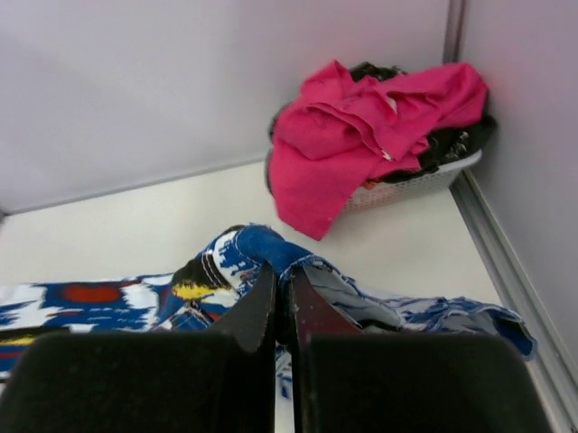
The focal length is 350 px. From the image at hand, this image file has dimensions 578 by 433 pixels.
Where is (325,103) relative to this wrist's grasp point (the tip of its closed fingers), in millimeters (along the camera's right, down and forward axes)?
(59, -192, 381)

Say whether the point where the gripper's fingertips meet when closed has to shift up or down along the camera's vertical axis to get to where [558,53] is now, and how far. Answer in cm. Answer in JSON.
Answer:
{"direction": "up", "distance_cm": 21.6}

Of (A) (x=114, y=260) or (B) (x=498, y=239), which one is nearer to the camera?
(B) (x=498, y=239)

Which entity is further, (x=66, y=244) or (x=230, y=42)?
(x=66, y=244)

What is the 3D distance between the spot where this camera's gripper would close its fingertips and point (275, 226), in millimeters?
573

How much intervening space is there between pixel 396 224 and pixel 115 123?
2.112ft

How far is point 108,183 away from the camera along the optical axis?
3.022 feet

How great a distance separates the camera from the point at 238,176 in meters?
0.841

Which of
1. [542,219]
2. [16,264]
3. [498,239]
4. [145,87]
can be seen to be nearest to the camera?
[542,219]

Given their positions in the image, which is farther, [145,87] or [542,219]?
[145,87]

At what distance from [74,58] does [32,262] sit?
47.8 centimetres

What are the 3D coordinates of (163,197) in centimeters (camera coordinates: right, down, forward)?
(-30.0, -4.9, 85.6)

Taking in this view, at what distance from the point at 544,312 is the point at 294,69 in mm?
613

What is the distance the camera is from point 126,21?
627 mm

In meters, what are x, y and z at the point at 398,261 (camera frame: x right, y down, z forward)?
(0.193, 0.076, 0.612)

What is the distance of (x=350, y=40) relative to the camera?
67.4cm

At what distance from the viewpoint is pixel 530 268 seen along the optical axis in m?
0.570

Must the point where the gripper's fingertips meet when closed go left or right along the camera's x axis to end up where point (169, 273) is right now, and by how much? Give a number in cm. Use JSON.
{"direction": "left", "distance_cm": 23.3}

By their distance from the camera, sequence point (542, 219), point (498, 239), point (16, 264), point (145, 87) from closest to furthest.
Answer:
point (542, 219) < point (498, 239) < point (145, 87) < point (16, 264)

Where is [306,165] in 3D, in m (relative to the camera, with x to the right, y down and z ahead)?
(0.030, -0.082, 0.558)

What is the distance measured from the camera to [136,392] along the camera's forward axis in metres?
0.030

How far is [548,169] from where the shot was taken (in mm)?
476

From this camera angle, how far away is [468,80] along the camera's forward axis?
579 mm

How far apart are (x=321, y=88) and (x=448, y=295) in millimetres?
399

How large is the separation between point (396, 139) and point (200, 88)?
430 millimetres

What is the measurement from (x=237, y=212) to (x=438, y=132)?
424mm

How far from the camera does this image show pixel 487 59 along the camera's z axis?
23.06 inches
